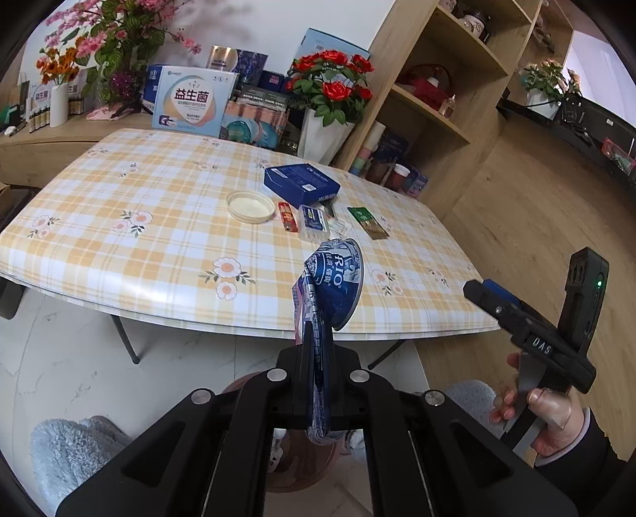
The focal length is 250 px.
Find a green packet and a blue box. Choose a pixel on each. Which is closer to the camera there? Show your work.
Green packet: at (363, 216), depth ≈ 56.5 cm
Blue box: at (301, 183), depth ≈ 50.4 cm
Depths: 50.4 < 56.5
Closer: blue box
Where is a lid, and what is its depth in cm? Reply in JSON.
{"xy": [250, 207], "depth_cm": 43.4}
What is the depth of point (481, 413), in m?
0.286
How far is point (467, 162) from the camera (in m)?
0.799
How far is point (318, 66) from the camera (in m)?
0.542
